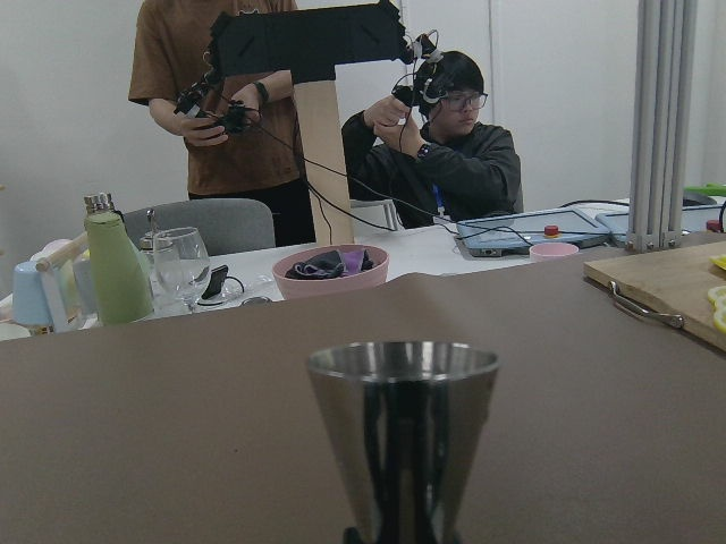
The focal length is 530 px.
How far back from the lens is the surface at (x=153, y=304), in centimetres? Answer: 77.1
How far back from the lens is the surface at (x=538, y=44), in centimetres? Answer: 252.5
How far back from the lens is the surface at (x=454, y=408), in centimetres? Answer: 11.5
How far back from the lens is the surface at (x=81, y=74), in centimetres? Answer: 224.5
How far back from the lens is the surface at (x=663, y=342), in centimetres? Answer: 49.4
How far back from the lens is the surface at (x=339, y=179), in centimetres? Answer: 126.3
